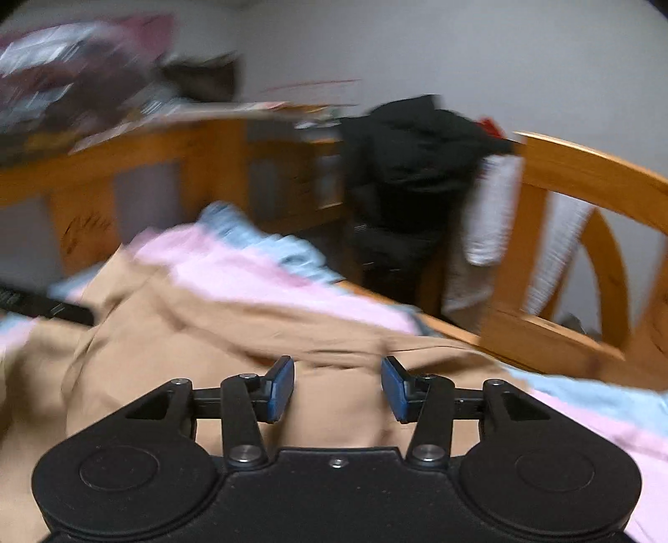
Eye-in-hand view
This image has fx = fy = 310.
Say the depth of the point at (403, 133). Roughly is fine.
23 inches
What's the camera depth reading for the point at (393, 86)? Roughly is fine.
72 inches
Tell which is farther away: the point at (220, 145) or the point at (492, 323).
the point at (220, 145)
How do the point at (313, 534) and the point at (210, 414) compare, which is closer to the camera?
the point at (313, 534)
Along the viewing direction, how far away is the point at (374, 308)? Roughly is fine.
13 inches
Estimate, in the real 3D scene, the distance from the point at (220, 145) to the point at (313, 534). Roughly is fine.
24 inches
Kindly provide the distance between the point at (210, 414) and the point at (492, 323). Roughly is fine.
13 inches
